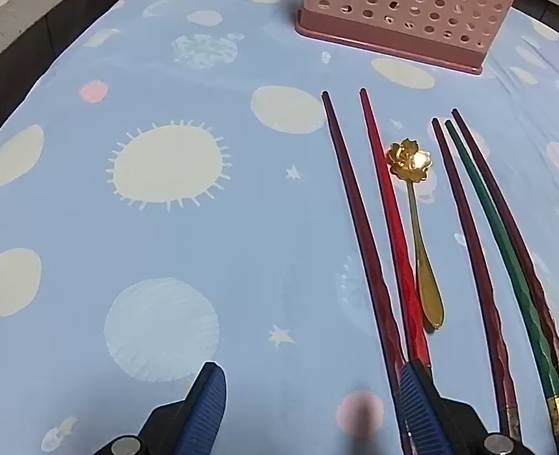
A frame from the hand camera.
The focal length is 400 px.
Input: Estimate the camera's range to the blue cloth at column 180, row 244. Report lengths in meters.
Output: 0.182 metres
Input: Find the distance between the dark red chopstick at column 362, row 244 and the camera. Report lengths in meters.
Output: 0.191 metres
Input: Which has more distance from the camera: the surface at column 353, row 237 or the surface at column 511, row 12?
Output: The surface at column 511, row 12
